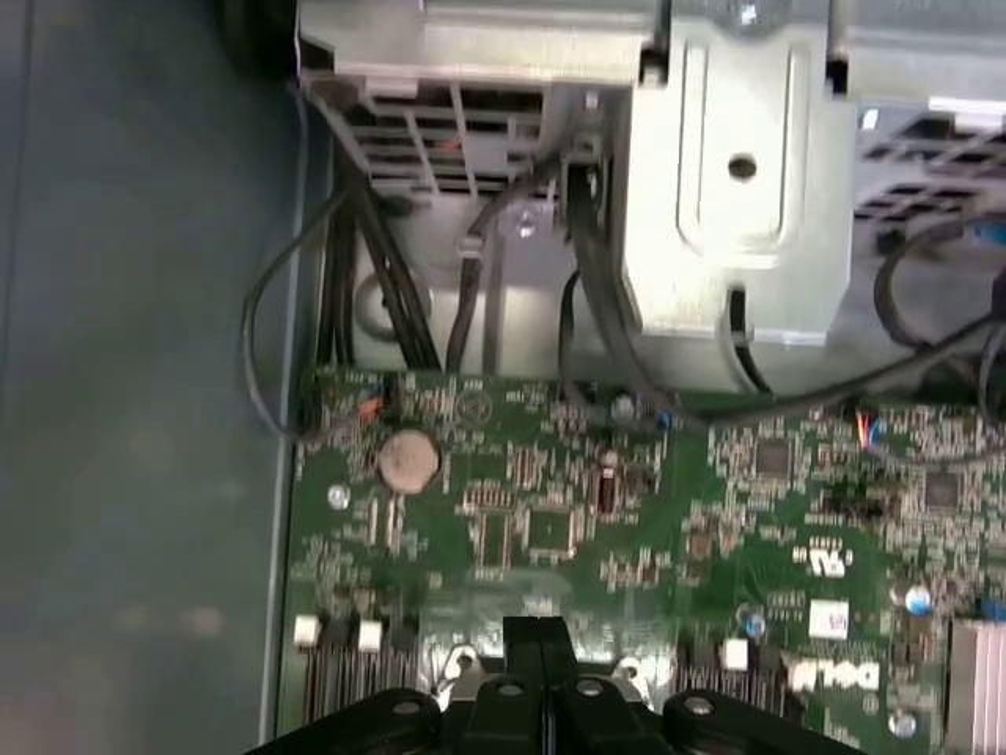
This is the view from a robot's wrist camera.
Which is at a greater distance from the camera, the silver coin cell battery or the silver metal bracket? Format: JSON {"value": "silver coin cell battery"}
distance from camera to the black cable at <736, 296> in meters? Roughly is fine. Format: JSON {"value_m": 0.13}
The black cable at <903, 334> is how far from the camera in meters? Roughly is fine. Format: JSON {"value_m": 0.20}
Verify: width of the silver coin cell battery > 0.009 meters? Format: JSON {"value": true}
